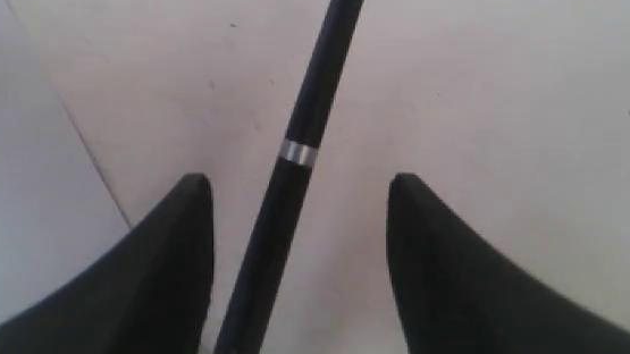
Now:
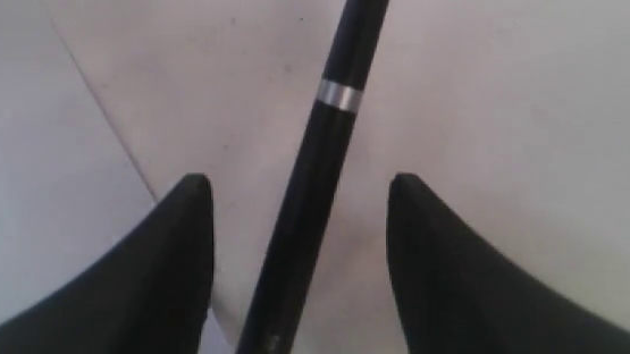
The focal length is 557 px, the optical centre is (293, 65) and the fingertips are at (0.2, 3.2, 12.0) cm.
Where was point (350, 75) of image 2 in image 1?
[307, 135]
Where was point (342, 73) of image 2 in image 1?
[301, 133]
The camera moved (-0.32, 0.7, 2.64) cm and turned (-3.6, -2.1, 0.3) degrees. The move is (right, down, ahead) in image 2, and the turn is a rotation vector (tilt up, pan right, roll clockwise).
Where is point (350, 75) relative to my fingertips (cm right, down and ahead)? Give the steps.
Same point in image 1: (307, 135)
Lens distortion: small
Without the rotation = (307, 135) rotated by (3.6, 2.1, -0.3) degrees = (328, 100)
Shift in y = 100 - 75 = 25 px
Pixels from centre = 100 - 65 = 35 px
Depth = (focal length * move down - pixels from centre * move ahead) / shift = (557 * 0.7 - 35 * 2.64) / 25 = (389.9 - 92.4) / 25 = 297.5 / 25 = 11.9 cm
Right of the camera = (x - centre x) * depth / focal length = (350 - 293) * 11.9 / 557 = 1.2 cm
Down from the camera = (y - centre y) * depth / focal length = (75 - 65) * 11.9 / 557 = 0.2 cm
Offset = (right, down, depth) - fingertips = (1.2, 0.2, 11.9) - (0.2, 3.2, 12.0) = (1.0, -3.0, -0.1) cm
Between the fingers? no
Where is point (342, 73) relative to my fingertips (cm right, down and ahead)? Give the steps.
Same point in image 1: (301, 133)
Lens distortion: small
Without the rotation = (301, 133) rotated by (3.6, 2.1, -0.3) degrees = (322, 98)
Shift in y = 98 - 73 = 25 px
Pixels from centre = 98 - 65 = 33 px
Depth = (focal length * move down - pixels from centre * move ahead) / shift = (557 * 0.7 - 33 * 2.64) / 25 = (389.9 - 87.12) / 25 = 302.78 / 25 = 12.1 cm
Right of the camera = (x - centre x) * depth / focal length = (342 - 293) * 12.1 / 557 = 1.1 cm
Down from the camera = (y - centre y) * depth / focal length = (73 - 65) * 12.1 / 557 = 0.2 cm
Offset = (right, down, depth) - fingertips = (1.1, 0.2, 12.1) - (0.2, 3.2, 12.0) = (0.9, -3.0, 0.1) cm
Between the fingers? no
